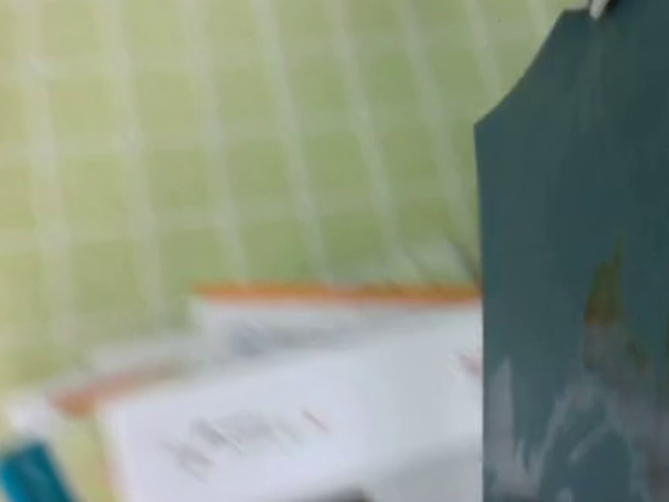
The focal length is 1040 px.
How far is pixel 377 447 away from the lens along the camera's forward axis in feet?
1.192

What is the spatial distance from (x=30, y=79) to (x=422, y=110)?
0.681ft

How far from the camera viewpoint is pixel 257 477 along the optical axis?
1.155ft

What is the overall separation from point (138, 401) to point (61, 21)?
0.923 feet

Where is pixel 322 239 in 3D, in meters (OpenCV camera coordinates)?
(-0.006, -0.006, 0.541)

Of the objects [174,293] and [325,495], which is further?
[174,293]

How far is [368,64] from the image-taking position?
0.593m

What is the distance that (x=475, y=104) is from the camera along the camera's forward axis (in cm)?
59.1

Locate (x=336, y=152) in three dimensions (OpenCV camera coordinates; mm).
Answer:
(1, -54, 567)

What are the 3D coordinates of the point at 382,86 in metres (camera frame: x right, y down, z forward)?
(0.027, -0.093, 0.589)

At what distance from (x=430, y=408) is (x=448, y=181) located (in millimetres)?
218

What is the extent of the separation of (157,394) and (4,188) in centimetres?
20.7

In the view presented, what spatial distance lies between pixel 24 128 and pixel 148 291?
0.348ft

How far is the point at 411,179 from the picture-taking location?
566mm

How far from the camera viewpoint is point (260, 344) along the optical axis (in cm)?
37.6

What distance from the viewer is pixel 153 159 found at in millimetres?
547

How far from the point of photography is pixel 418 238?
21.67 inches

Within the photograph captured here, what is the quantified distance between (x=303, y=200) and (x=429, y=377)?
0.193 m

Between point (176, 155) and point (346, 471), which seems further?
point (176, 155)

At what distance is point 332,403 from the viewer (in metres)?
0.369

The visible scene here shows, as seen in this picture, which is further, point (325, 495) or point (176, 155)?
point (176, 155)
